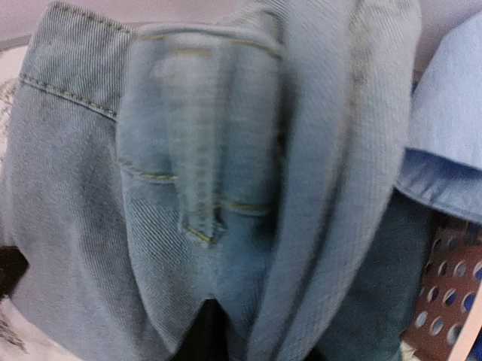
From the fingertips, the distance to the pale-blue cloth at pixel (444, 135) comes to 112 millimeters.
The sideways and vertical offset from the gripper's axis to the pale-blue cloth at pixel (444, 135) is 87 millimeters to the right and 67 millimeters up.
